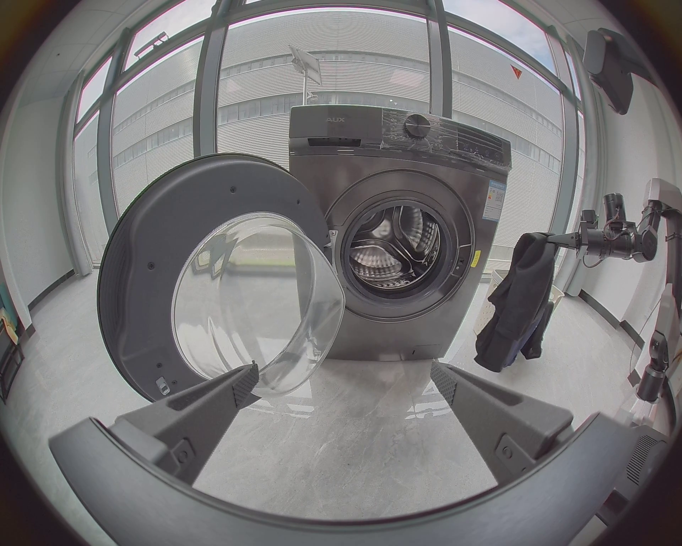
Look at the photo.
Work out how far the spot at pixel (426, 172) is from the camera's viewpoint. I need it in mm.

It's 386 mm away.

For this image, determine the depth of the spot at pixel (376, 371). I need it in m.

0.676 m or so.

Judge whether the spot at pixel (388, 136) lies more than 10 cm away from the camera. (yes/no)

Yes

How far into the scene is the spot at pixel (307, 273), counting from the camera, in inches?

It's about 13.4 in away.

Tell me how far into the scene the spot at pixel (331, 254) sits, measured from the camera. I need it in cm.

Somewhere near 46.4 cm.

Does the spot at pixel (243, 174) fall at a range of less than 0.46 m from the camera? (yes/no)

Yes

